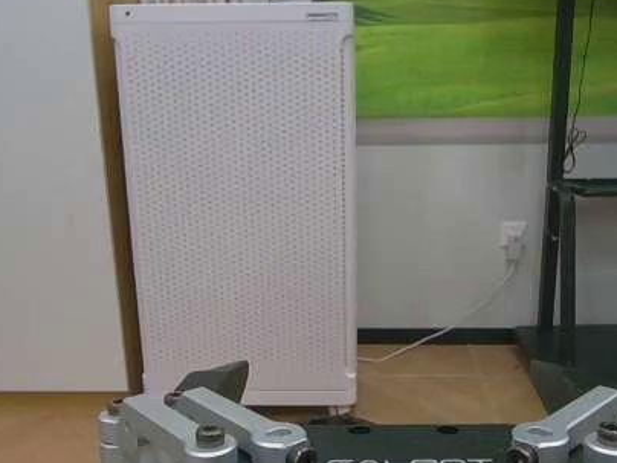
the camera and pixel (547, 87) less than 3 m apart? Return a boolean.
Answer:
true
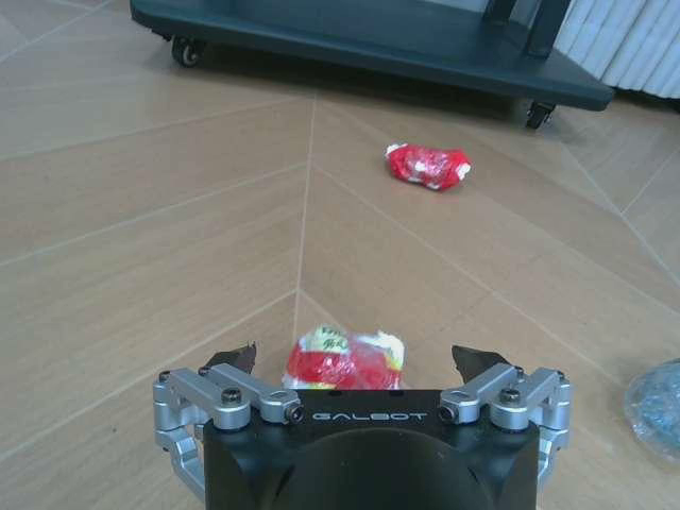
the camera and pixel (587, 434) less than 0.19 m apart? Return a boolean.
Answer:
false
